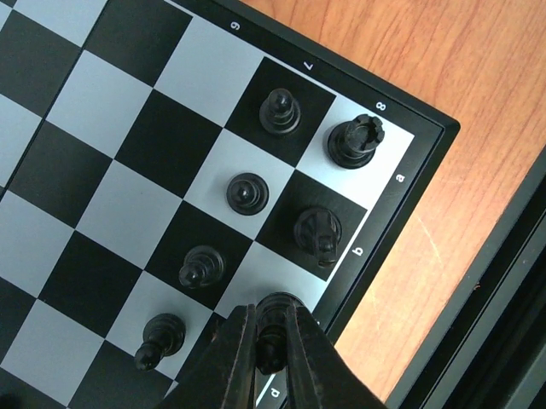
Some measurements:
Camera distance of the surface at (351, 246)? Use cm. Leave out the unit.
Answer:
12.6
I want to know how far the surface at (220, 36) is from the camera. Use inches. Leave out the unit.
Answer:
5.0
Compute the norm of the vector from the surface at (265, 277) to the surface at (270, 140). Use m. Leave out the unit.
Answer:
0.052
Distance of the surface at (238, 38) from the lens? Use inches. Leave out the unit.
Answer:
5.0
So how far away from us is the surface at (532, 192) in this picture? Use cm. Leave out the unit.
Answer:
15.8
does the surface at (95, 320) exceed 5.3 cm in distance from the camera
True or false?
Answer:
True
